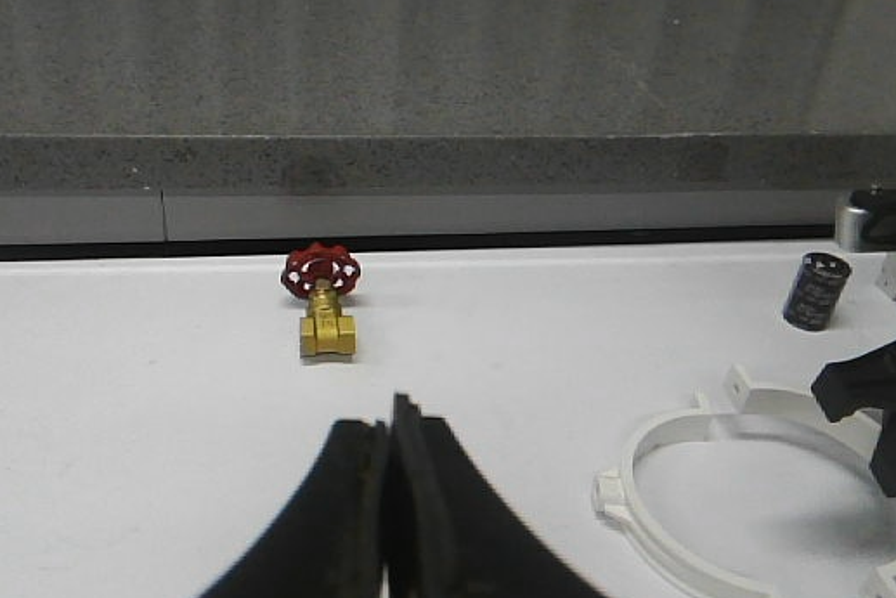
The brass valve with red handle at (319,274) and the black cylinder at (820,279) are 0.32m apart.
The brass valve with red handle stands 0.04m high.
